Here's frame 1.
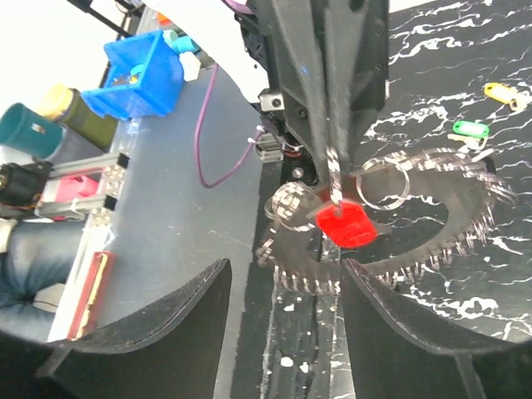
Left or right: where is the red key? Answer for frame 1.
right
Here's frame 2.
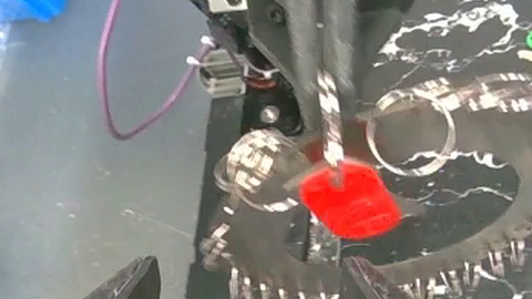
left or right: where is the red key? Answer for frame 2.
right
